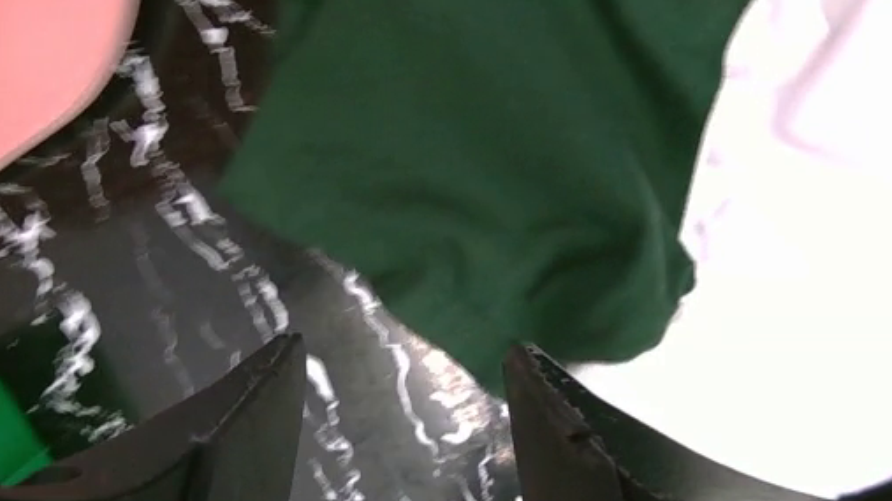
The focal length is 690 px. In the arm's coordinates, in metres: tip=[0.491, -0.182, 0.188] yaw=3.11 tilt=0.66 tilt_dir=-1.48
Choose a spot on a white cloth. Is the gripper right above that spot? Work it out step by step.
White cloth: pixel (811, 366)
Where the gripper would land: (443, 238)
Gap right in the image ≈ 0.165 m
Gap up in the image ≈ -0.055 m
Image right, in the arm's axes = (cos(yaw), sin(yaw)) = (cos(3.11), sin(3.11)) = (-1.000, 0.032)
Image up, in the arm's axes = (-sin(yaw), cos(yaw)) = (-0.032, -1.000)
Move = gap right × image right + gap up × image up = 0.165 × (-1.000, 0.032) + (-0.055) × (-0.032, -1.000) = (-0.163, 0.060) m
Target = tip + move = (0.491, -0.182) + (-0.163, 0.060) = (0.328, -0.122) m
Distance to move = √((-0.163)² + 0.060²) = 0.174 m
Lined up (within 0.02 m)? 0.174 ≥ 0.02, so no
